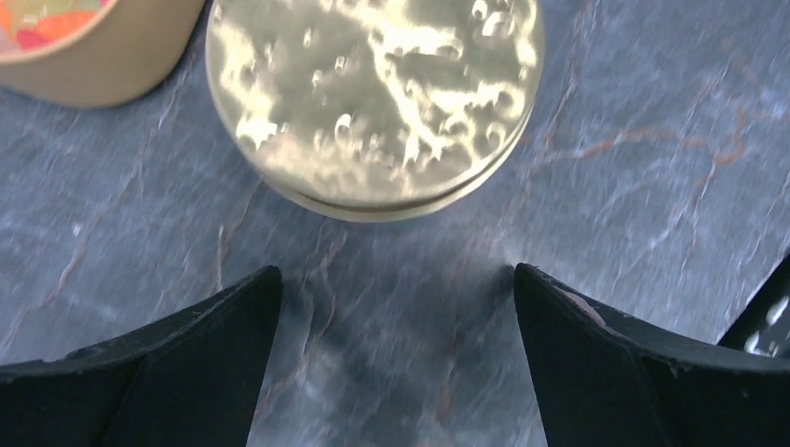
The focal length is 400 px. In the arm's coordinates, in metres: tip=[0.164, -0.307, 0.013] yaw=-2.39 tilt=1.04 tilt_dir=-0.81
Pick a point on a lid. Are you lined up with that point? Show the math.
Lid: pixel (374, 90)
Going straight down, the gripper lands at: (396, 275)
Error right in the picture ≈ -0.003 m
Error up in the picture ≈ 0.040 m
Picture right, in the arm's axes = (cos(yaw), sin(yaw)) = (cos(-2.39), sin(-2.39)) = (-0.731, -0.683)
Picture up, in the arm's axes = (-sin(yaw), cos(yaw)) = (0.683, -0.731)
Move = error right × picture right + error up × picture up = -0.003 × (-0.731, -0.683) + 0.040 × (0.683, -0.731) = (0.030, -0.027) m
New position = tip + move = (0.164, -0.307) + (0.030, -0.027) = (0.194, -0.334) m
Distance to move = √(0.030² + (-0.027)²) = 0.040 m
Lined up (within 0.02 m)? 0.040 ≥ 0.02, so no
